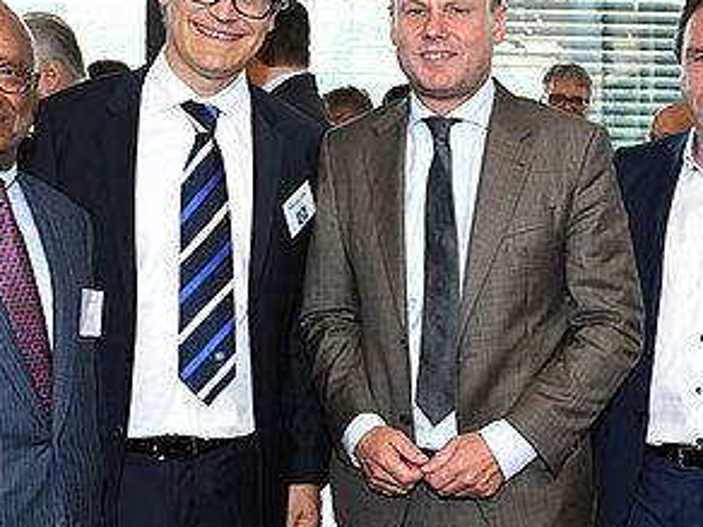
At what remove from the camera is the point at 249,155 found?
2629 mm

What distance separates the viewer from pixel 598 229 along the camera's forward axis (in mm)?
2393

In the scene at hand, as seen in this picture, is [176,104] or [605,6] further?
[605,6]

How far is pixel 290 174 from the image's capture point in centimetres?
265

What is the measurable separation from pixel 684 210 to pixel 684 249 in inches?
3.6

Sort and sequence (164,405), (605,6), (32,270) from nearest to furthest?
(32,270) < (164,405) < (605,6)

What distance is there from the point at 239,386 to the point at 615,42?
5.26 meters

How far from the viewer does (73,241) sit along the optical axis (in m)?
2.21

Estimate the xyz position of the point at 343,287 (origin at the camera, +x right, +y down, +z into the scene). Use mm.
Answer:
(-16, 50, 2560)

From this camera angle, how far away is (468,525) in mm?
2376

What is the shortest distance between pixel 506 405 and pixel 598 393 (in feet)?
0.59

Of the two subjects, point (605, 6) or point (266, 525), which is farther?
point (605, 6)

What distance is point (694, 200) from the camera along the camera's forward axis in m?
2.61

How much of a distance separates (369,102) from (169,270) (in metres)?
3.30

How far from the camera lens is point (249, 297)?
256 cm

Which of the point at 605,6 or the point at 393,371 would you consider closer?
the point at 393,371

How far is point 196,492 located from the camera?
2475 millimetres

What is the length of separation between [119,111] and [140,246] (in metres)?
0.29

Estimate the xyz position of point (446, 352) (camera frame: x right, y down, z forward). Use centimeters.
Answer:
(19, 17, 240)

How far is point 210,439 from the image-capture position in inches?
98.4

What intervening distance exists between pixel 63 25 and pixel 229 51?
1.80 m

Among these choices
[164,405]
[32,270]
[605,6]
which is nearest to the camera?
[32,270]

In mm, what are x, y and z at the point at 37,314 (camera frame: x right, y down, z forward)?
(-509, 83, 2060)
